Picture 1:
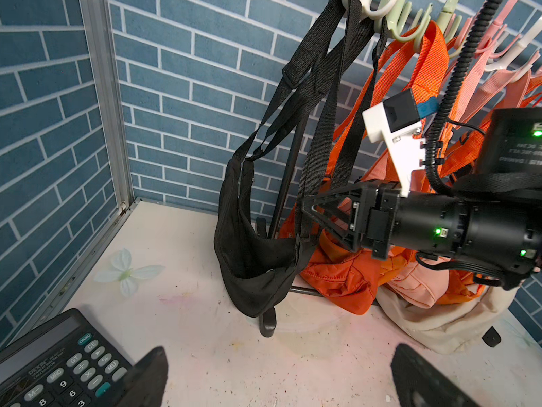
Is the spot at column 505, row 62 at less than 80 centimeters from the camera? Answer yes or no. Yes.
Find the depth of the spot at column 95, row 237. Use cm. 54.8 centimeters.
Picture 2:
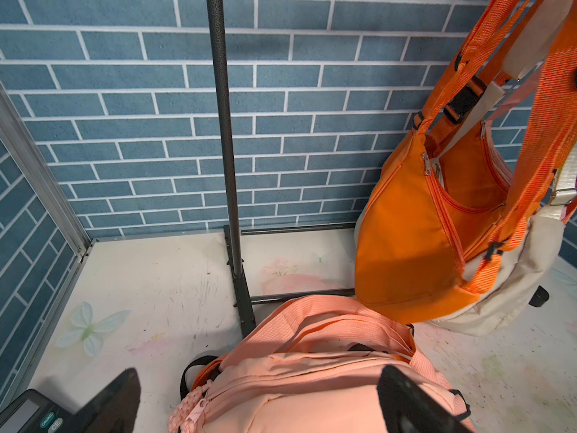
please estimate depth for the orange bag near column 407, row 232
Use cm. 42.9 centimeters.
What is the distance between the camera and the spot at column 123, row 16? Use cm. 35.9 centimeters.
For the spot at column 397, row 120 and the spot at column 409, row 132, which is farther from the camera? The spot at column 397, row 120.
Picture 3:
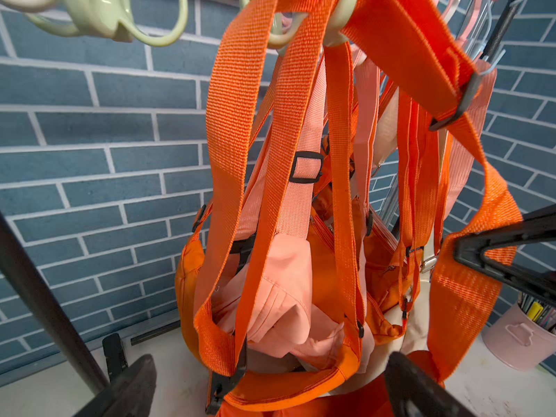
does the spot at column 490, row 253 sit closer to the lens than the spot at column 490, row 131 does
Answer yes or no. Yes.
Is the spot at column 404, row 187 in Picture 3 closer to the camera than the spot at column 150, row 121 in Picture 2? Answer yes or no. Yes.
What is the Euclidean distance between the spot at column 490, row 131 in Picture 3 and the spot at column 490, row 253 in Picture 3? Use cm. 63.2 centimeters.
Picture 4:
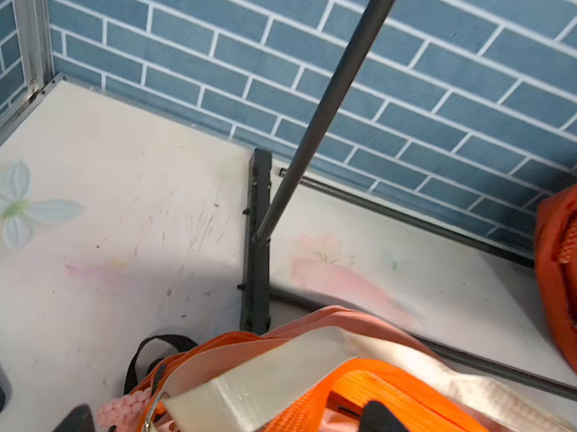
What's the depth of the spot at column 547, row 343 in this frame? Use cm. 56.4 centimeters.
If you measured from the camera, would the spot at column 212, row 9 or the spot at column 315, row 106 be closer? The spot at column 212, row 9.
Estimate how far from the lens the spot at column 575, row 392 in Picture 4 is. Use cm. 52.5 centimeters.
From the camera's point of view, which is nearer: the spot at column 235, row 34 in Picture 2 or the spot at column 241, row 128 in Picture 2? The spot at column 235, row 34 in Picture 2.
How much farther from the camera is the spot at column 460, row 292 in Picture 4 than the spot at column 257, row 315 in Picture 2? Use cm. 12.1 centimeters.
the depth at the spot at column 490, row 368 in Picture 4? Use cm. 48.8 centimeters.
